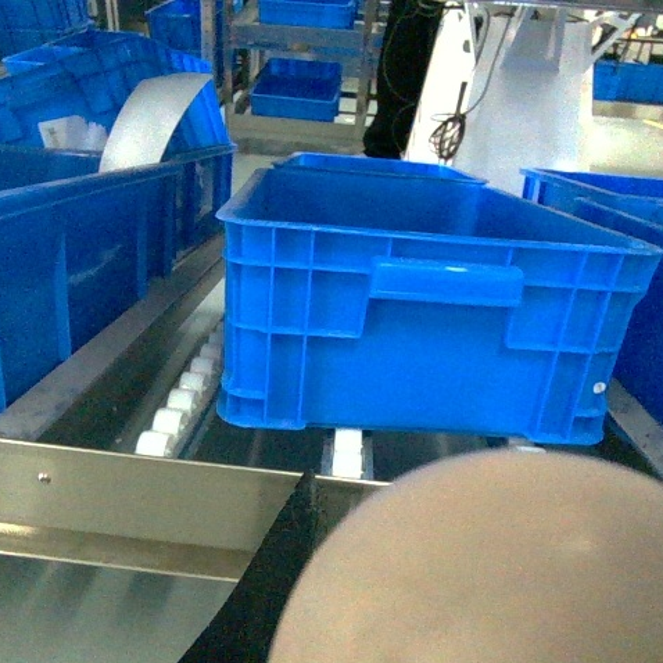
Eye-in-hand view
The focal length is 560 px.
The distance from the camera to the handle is 15.1 in.
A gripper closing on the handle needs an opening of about 1.1 in.
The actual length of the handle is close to 4.1 in.
